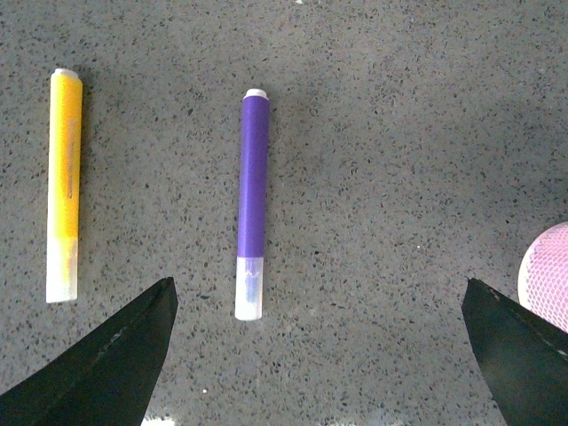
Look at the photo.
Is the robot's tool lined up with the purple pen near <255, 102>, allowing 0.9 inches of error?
No.

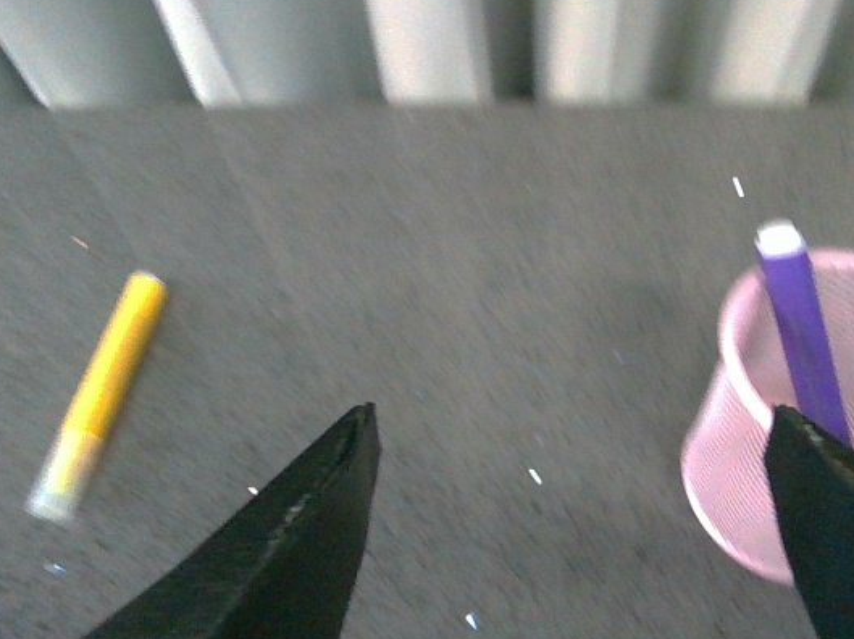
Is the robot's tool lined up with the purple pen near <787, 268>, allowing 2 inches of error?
No.

